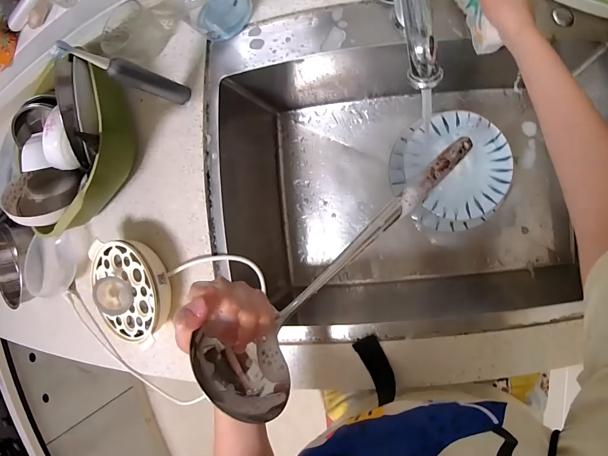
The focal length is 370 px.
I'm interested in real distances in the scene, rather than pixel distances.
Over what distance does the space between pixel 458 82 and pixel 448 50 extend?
0.221 ft

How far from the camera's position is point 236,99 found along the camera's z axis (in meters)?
0.54

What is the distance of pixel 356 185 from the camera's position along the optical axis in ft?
2.14

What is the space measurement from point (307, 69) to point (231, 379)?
558 millimetres

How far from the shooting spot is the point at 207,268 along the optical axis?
52.5 cm

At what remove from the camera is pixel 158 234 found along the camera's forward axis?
1.785ft

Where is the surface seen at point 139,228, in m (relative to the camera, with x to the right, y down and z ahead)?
(-0.272, 0.001, 0.558)

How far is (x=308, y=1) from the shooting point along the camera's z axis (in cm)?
45.1

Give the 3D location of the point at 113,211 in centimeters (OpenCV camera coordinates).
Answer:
(-34.0, -2.8, 58.5)

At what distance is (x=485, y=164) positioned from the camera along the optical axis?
51.7 centimetres

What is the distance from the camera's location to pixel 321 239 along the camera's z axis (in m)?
0.69

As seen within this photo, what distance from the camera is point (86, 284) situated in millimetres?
643

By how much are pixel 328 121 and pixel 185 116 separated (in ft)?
0.88

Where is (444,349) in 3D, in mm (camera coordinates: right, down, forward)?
(167, 152, 414)

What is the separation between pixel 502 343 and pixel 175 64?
0.62m

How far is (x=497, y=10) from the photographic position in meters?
0.29
